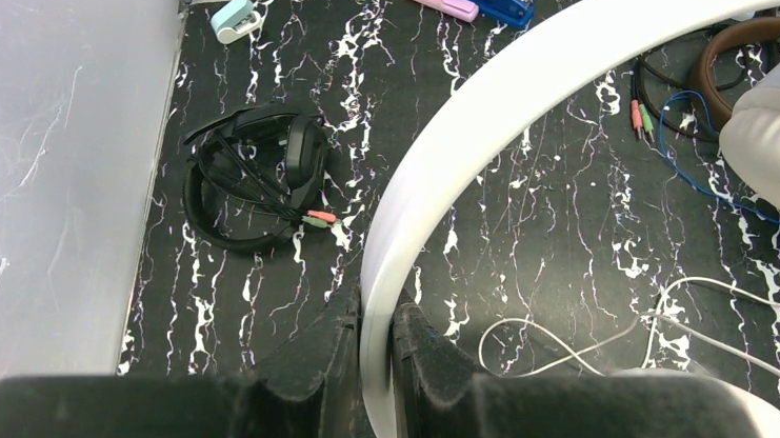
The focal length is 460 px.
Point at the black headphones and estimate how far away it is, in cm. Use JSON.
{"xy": [267, 126], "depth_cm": 52.4}
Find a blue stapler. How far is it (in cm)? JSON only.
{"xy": [237, 20], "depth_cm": 61.2}
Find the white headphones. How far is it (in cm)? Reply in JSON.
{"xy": [500, 100], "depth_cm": 9.2}
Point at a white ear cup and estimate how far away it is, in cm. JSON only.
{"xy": [779, 132], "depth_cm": 10.9}
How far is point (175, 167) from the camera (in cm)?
59.1
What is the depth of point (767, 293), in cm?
44.7
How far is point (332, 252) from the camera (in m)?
0.528
